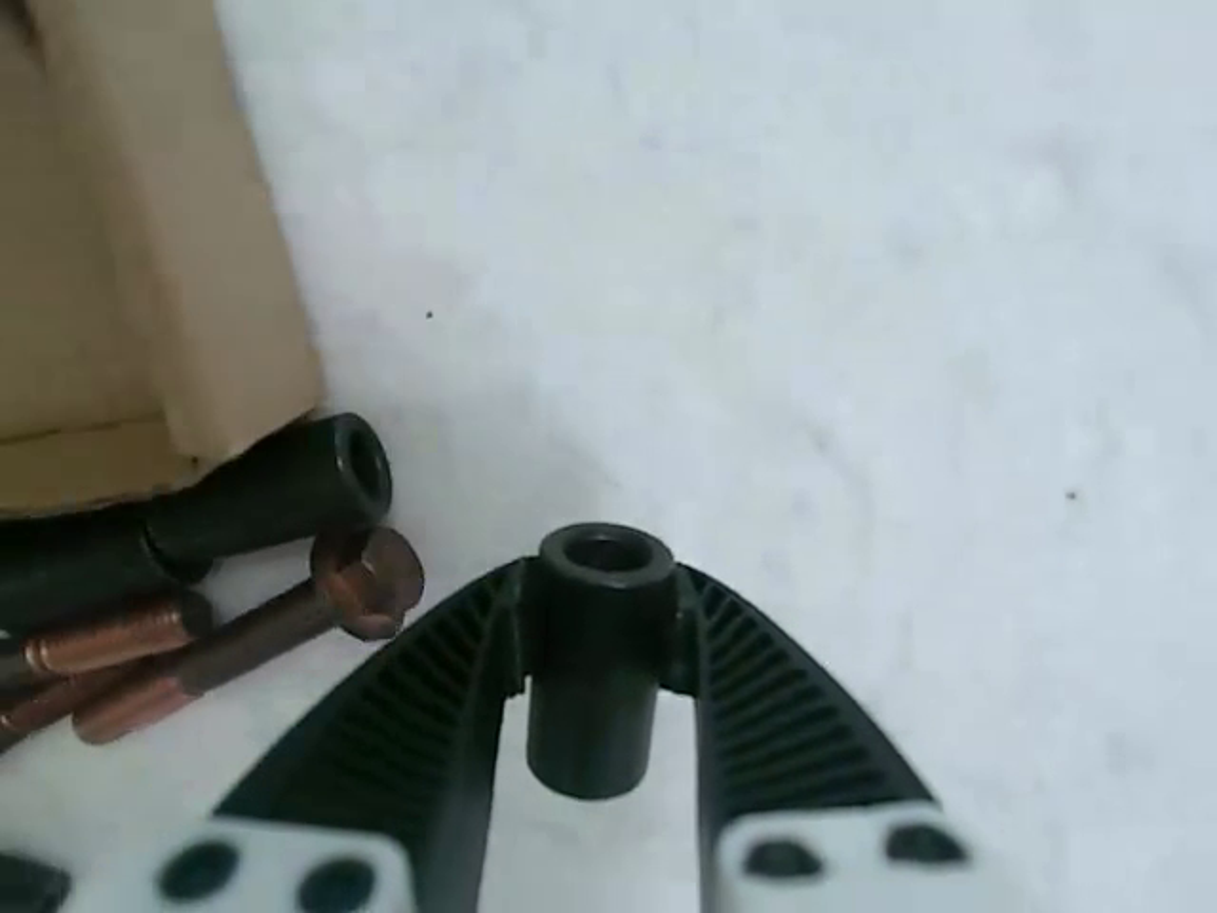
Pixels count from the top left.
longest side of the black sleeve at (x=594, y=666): 4.0 cm
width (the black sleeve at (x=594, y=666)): 2.0 cm
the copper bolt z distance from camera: 13.6 cm
